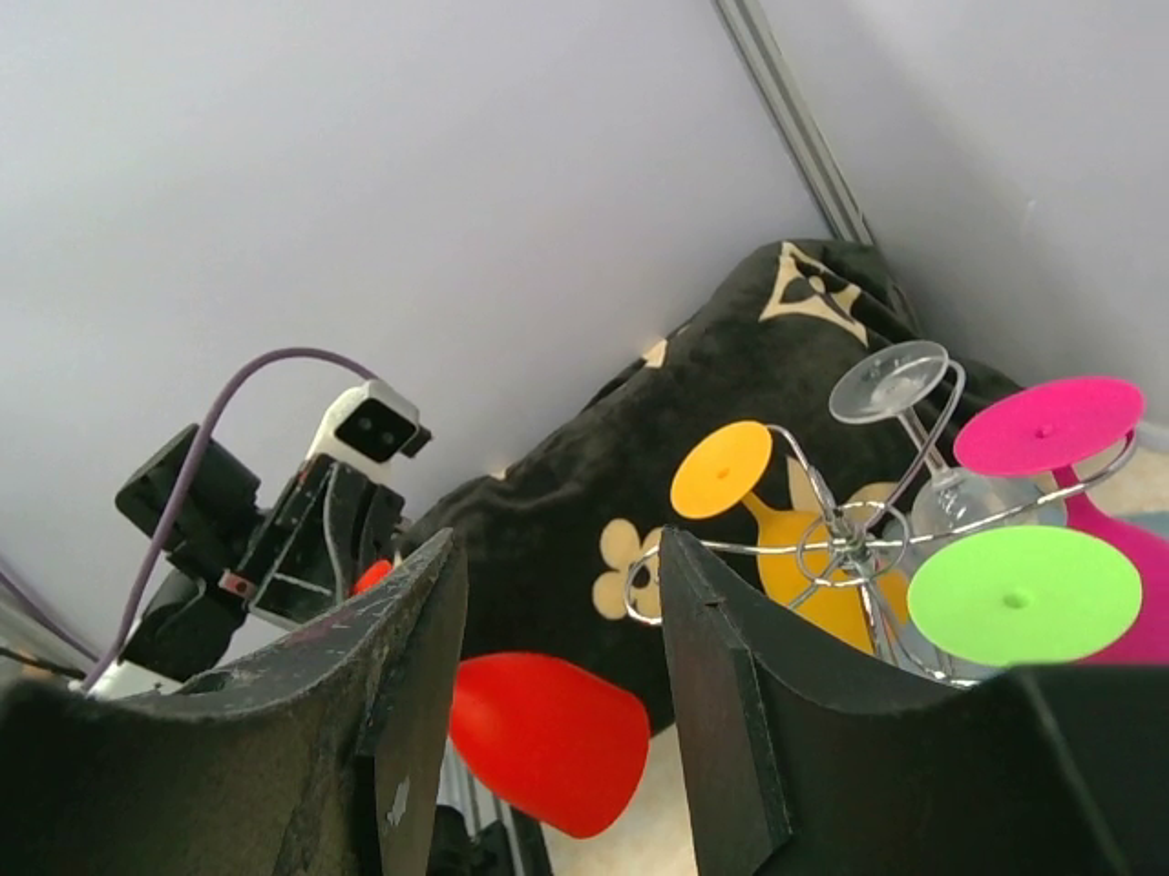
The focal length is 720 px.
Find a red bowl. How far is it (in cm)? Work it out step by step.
Location: (548, 740)
Edge pixels: (510, 804), (578, 667)
Span in the image = sqrt((578 - 510)^2 + (804 - 667)^2) = 153 px
True span ≈ 7.6 cm
Depth = focal length * true span / span in the image = 720 * 7.6 / 153 = 35.8 cm
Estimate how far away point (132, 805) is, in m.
0.041
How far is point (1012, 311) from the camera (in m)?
0.735
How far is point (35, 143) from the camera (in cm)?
64.8
